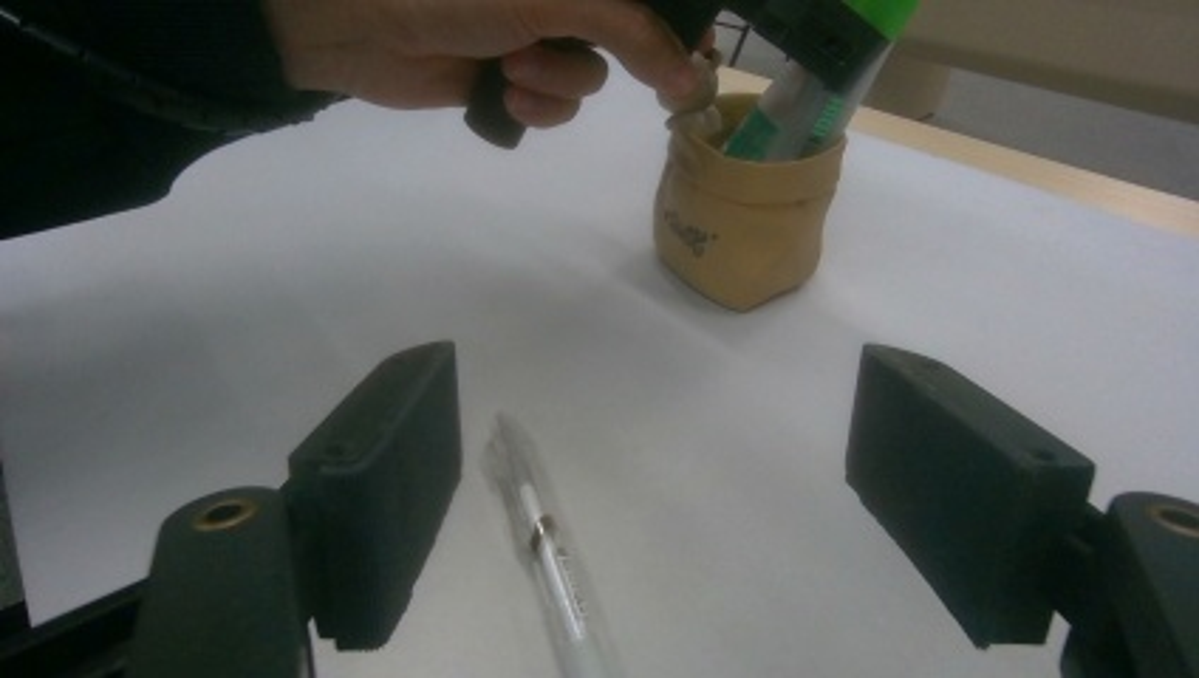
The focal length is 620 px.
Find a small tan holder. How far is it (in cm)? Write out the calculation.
Pixel: (739, 210)
Edges: (662, 183), (822, 220)
Apparent size = sqrt((822 - 662)^2 + (220 - 183)^2) = 164 px
Actual size: about 7.4 cm
Depth = focal length * actual size / apparent size = 620 * 7.4 / 164 = 28.0 cm
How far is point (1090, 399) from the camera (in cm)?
24.6
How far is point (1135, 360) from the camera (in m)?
0.262
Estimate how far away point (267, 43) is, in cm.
20.1
